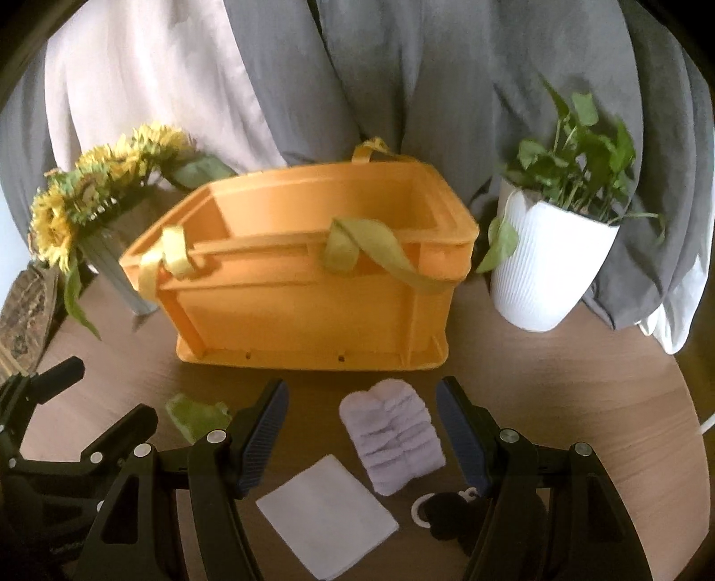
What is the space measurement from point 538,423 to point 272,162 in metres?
0.47

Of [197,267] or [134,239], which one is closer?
[197,267]

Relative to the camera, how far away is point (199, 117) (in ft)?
0.85

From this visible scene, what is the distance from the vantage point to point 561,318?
26.0 centimetres

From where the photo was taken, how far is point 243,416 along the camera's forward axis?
84mm

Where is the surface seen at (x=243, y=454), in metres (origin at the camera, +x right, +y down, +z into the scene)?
(-0.035, 0.043, 0.068)

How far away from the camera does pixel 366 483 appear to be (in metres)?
0.18

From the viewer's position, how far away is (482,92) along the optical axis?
0.21 meters

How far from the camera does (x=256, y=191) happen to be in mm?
296

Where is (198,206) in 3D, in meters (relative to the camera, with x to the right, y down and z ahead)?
(-0.194, -0.120, 0.269)

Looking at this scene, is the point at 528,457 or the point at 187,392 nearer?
the point at 528,457

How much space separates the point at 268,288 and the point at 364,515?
17.9 centimetres

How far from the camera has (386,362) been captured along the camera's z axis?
0.794ft

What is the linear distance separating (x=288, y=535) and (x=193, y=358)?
0.20 meters

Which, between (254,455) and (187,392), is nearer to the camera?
(254,455)

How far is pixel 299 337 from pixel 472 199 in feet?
0.92

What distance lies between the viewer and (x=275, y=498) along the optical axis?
0.546 ft

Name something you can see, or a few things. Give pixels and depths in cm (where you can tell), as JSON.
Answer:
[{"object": "green plant", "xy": [588, 153]}, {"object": "green toy", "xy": [196, 413], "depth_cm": 18.0}, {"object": "white folded cloth", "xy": [325, 513], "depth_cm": 15.8}, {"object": "white ring", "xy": [415, 512]}, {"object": "lilac ribbed cloth", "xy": [393, 439], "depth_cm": 16.4}]
